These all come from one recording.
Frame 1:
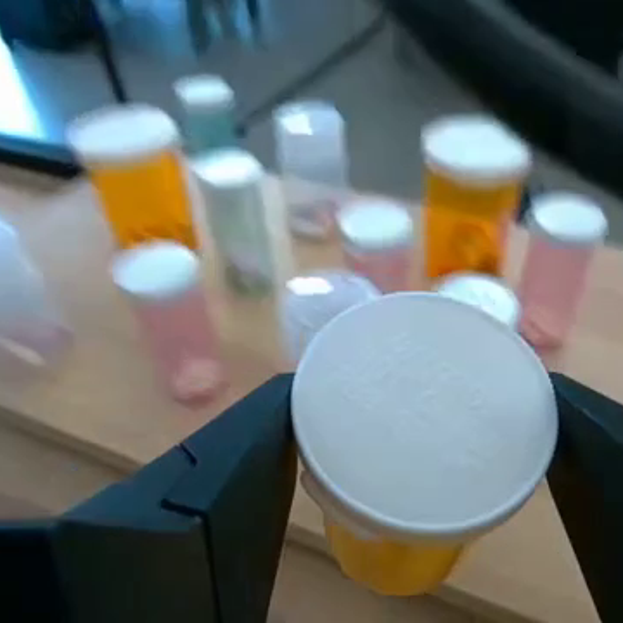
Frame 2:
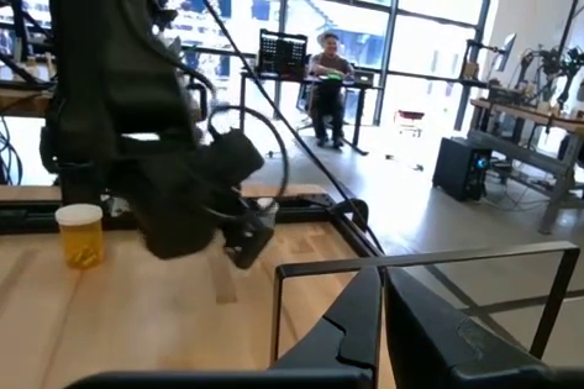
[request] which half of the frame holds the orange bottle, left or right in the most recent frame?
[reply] left
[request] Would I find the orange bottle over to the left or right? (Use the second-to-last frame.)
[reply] right
